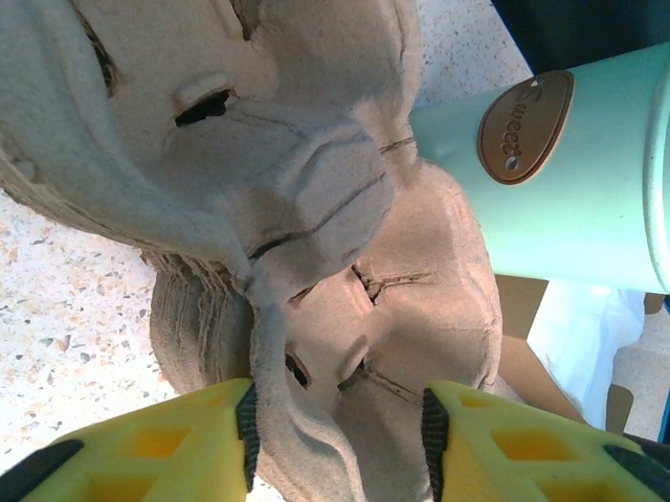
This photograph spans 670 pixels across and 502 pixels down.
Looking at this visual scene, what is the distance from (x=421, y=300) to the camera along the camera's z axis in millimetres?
163

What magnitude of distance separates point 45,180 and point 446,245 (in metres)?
0.12

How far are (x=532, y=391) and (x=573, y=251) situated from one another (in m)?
0.20

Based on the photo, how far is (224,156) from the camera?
97 mm

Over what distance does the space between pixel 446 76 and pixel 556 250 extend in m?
0.15

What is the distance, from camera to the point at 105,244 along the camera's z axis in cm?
16.0

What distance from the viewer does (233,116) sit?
0.348ft

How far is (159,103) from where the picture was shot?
0.341 ft

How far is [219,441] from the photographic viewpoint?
0.214 feet

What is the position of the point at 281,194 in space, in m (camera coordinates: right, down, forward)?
(-0.012, -0.013, 0.092)

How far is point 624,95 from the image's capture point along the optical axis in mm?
147

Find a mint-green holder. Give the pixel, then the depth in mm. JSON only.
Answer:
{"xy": [566, 199], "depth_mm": 160}

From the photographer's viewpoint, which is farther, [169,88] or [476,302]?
[476,302]

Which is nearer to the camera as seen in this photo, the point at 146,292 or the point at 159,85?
the point at 159,85

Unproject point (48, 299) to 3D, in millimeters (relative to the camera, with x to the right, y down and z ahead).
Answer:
(-107, 18, 150)

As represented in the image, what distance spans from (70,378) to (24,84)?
129 mm

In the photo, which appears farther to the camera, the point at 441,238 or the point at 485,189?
the point at 485,189

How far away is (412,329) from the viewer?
0.17m
